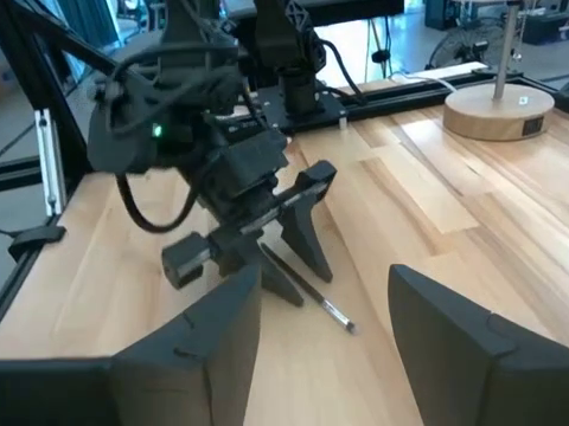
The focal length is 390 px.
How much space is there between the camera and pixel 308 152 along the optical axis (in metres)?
0.563

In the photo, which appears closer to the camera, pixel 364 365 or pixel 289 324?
pixel 364 365

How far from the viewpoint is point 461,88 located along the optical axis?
650mm

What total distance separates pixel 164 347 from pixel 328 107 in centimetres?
60.9

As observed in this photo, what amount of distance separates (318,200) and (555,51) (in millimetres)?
4076

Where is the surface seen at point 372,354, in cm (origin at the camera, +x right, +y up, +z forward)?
(6.5, -10.4, 28.0)

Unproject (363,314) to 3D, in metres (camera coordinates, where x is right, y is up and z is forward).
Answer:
(0.064, -0.082, 0.311)

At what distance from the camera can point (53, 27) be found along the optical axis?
50.4 cm

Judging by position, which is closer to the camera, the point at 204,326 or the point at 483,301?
the point at 204,326

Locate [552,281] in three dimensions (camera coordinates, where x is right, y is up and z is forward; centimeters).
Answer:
(22.0, -5.6, 30.8)

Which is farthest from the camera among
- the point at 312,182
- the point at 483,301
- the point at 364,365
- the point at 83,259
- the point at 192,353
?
the point at 83,259

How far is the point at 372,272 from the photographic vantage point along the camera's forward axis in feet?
1.139

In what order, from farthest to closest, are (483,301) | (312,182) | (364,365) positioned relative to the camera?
1. (312,182)
2. (483,301)
3. (364,365)

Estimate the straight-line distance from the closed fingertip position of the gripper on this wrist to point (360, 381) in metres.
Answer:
0.188

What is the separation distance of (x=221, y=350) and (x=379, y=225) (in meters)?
0.355

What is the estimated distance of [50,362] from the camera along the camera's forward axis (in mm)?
36

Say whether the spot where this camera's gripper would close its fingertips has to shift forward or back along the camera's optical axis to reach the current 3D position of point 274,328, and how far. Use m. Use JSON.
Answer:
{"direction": "forward", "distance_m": 0.203}

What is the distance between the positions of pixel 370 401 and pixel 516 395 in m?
0.220

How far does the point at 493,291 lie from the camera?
31.0 cm

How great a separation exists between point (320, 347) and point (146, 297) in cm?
17.5

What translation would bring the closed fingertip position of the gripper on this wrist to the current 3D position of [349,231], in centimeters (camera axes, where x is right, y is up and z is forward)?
(5.5, 0.0, 29.1)

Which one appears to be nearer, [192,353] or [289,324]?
[192,353]

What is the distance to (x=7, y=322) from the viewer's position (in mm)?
364

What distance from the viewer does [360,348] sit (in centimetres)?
28.5

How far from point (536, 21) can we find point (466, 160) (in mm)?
3966

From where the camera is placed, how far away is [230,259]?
1.076ft

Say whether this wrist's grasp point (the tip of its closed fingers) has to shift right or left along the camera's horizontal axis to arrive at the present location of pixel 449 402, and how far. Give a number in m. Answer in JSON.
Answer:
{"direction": "right", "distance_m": 0.020}
